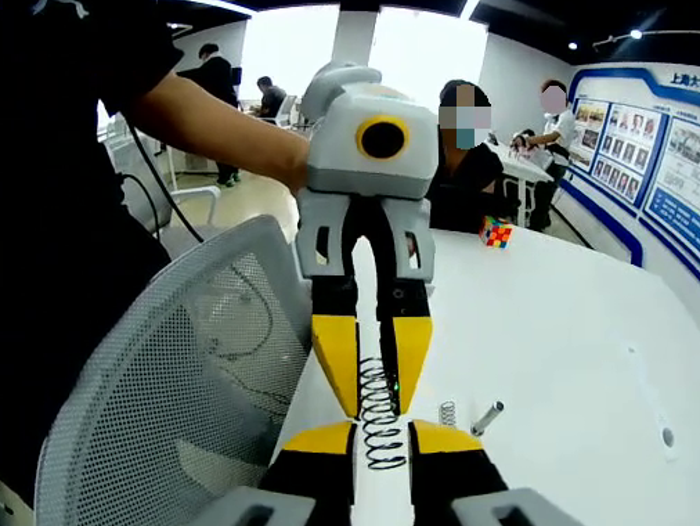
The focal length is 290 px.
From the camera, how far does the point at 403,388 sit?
0.396ft

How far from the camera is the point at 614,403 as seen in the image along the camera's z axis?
0.872 ft

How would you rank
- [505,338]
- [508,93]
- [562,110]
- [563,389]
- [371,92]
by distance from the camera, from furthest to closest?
[508,93] > [562,110] > [505,338] > [563,389] > [371,92]

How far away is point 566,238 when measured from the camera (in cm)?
274.4

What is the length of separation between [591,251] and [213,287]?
3.364ft

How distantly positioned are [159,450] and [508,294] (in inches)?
22.45

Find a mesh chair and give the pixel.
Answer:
(173, 402)

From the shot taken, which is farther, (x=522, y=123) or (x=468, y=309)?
(x=522, y=123)

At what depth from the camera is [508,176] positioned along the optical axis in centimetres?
204.9

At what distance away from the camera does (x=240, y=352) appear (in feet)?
0.99

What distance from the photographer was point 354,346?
12.8cm

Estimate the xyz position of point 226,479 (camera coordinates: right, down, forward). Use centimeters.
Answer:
(-14.0, 22.2, 22.6)

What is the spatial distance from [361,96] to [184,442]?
308 mm

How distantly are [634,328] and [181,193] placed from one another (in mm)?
1855

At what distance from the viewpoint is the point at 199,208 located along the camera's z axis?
8.466 feet

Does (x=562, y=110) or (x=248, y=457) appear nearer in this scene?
(x=248, y=457)

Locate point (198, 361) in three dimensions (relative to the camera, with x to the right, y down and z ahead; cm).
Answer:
(-15.4, 9.4, 25.2)

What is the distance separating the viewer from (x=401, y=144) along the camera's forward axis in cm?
14.5
